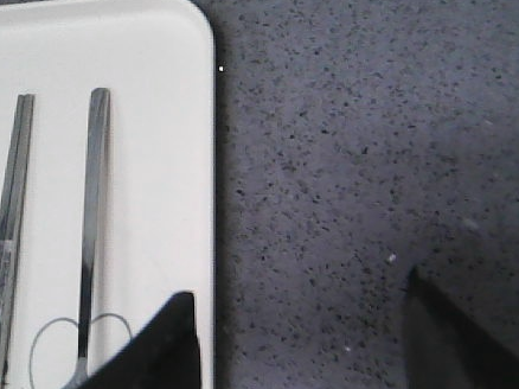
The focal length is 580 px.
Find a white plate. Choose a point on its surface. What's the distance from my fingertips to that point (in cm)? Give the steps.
Where the fingertips would meet: at (305, 329), depth ≈ 11.7 cm
White plate: at (140, 45), depth ≈ 30.0 cm
Ahead = object depth − fingertip depth = 30.0 − 11.7 = 18.3 cm
Right of the fingertips ≈ -8.0 cm
Down from the fingertips ≈ -9.5 cm
Straight-line distance = √(ahead² + right² + down²) = √(18.3² + (-8.0)² + (-9.5)²) = 22.1 cm
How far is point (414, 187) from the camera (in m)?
0.27
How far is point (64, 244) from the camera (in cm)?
27.6
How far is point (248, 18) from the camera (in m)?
0.30
